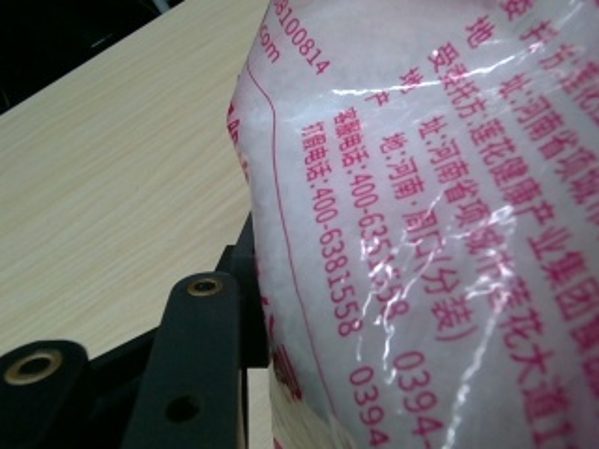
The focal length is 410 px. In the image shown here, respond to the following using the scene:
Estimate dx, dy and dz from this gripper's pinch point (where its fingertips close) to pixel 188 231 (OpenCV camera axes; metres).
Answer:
(-0.082, 0.002, 0.128)

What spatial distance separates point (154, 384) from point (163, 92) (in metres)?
0.328

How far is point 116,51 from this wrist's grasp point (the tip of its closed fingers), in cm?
41.1

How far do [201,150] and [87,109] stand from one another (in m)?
0.162

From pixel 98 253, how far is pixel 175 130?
0.103 metres

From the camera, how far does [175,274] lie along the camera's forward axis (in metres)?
0.224

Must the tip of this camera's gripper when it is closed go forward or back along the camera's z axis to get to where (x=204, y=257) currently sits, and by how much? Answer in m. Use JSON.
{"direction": "forward", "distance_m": 0.113}

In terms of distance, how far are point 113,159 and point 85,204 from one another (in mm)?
40

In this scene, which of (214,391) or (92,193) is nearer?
(214,391)

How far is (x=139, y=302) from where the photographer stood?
0.222 metres

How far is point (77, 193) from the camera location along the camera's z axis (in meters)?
0.301

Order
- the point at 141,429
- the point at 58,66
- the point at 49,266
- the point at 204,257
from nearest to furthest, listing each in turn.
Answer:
the point at 141,429 → the point at 204,257 → the point at 49,266 → the point at 58,66

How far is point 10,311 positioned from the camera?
0.839ft

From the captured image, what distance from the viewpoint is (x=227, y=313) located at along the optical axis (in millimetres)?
67

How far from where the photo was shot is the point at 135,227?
0.845 feet

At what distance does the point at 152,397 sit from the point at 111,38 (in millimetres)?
2150

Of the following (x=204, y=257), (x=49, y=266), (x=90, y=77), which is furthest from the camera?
(x=90, y=77)

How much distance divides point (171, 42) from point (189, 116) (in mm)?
132

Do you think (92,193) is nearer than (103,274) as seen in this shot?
No

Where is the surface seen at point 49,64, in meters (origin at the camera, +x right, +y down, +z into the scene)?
(-0.884, -0.569, 1.502)

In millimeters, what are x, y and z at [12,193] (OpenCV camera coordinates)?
(-225, -24, 334)

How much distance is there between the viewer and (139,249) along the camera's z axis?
24.5cm

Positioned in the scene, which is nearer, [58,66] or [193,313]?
[193,313]

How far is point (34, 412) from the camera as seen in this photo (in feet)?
0.165

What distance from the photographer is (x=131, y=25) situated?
5.835ft

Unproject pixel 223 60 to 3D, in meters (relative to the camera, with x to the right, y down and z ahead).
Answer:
(-0.061, -0.133, 0.335)

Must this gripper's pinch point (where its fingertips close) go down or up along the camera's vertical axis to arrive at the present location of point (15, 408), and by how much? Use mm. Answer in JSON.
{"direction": "down", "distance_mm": 20}
